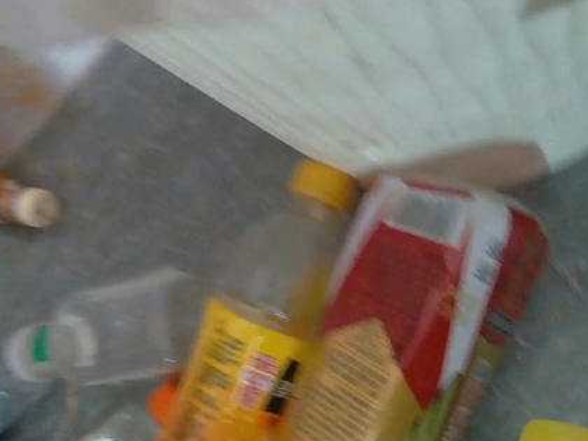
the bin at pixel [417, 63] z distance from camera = 16.1 cm
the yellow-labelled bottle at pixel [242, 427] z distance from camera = 24.0 cm
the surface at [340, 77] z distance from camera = 16.6 cm
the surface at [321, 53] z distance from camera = 15.2 cm
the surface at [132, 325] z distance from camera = 29.2 cm
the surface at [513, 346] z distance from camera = 24.1 cm
